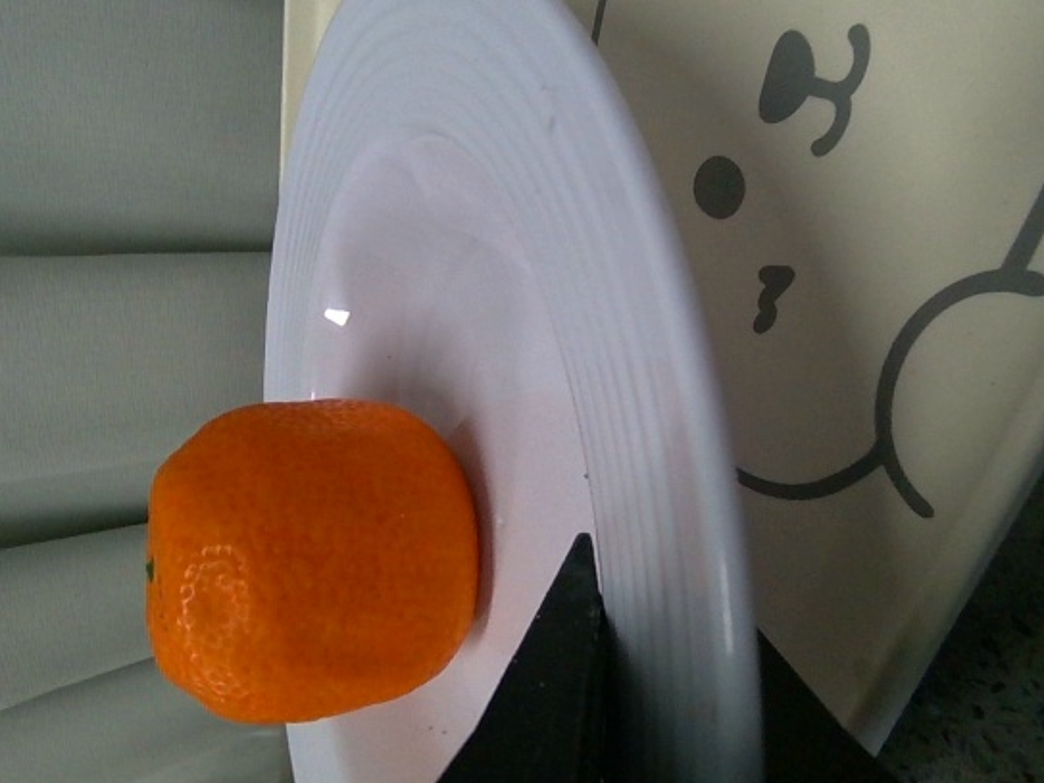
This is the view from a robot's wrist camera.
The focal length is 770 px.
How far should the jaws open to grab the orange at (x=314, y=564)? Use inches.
Something like 2.5 in.
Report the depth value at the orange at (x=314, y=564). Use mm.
Estimated at 138 mm.
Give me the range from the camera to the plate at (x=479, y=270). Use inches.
It's 6.0 in away.
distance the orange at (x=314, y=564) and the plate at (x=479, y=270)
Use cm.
I get 6.4 cm.
